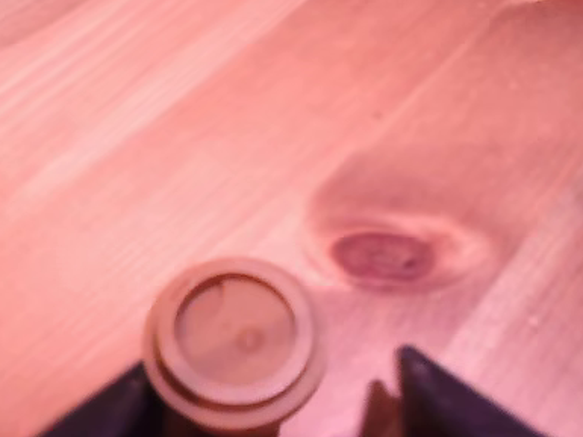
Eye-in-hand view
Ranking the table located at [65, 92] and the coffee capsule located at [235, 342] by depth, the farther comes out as the table.
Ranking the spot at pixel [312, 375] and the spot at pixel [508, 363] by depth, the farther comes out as the spot at pixel [508, 363].
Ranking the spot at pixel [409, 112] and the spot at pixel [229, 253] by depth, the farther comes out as the spot at pixel [409, 112].
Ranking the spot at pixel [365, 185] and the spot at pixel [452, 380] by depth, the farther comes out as the spot at pixel [365, 185].
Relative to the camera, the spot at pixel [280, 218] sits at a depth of 6 inches.
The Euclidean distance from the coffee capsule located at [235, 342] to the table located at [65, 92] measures 4 inches.
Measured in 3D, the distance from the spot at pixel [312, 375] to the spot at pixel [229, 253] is 2 inches.
